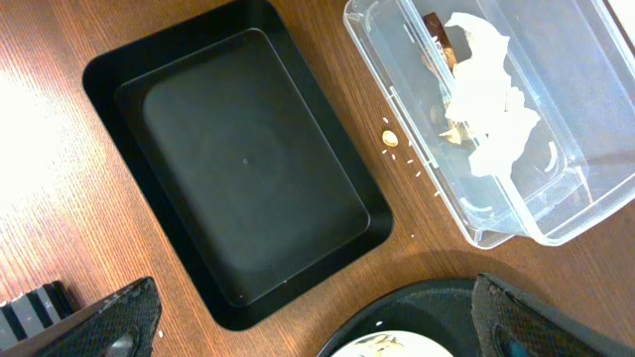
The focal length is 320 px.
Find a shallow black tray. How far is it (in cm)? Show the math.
Pixel: (256, 183)
Endpoints: (169, 28), (314, 285)
Apparent size = sqrt((314 - 169)^2 + (285 - 28)^2) = 295 px
True size ≈ 28.1 cm
Distance from the camera = focal length * true size / apparent size = 320 * 28.1 / 295 = 30.5 cm
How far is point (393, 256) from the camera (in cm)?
35.0
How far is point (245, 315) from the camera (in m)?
0.30
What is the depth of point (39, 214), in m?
0.29
